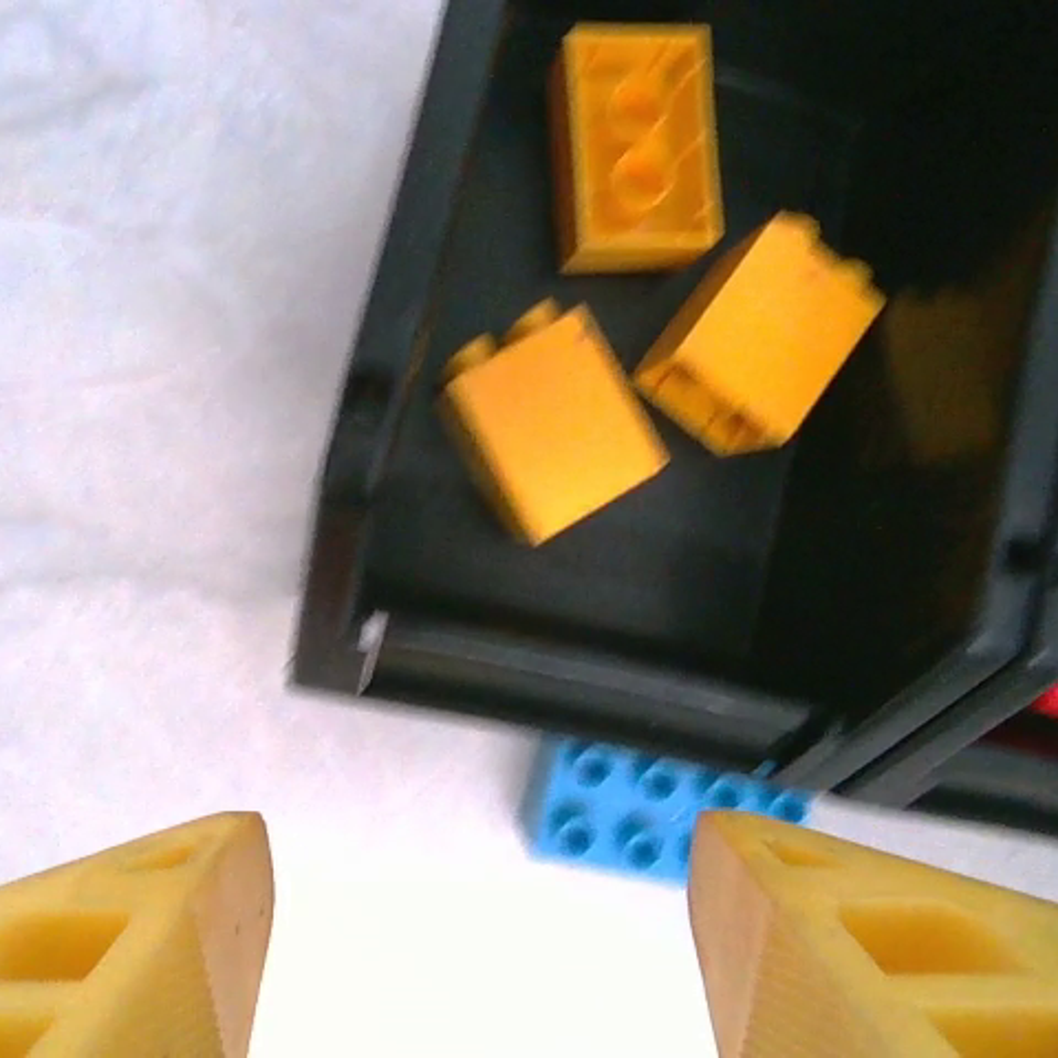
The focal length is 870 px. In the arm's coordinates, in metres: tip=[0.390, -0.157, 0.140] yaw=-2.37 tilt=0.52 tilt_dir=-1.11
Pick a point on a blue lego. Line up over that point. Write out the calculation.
Blue lego: at (662, 805)
Spot straight below the gripper: (404, 720)
Error right in the picture ≈ 0.060 m
Error up in the picture ≈ -0.023 m
Picture right, in the arm's axes = (cos(yaw), sin(yaw)) = (cos(-2.37), sin(-2.37)) = (-0.717, -0.697)
Picture up, in the arm's axes = (-sin(yaw), cos(yaw)) = (0.697, -0.717)
Move = error right · picture right + error up · picture up = 0.060 · (-0.717, -0.697) + (-0.023) · (0.697, -0.717) = (-0.059, -0.025) m
Goal = tip + move = (0.390, -0.157) + (-0.059, -0.025) = (0.331, -0.182) m
Length of the move = √((-0.059)² + (-0.025)²) = 0.064 m
Already lined up (within 0.02 m)? 0.064 ≥ 0.02, so no
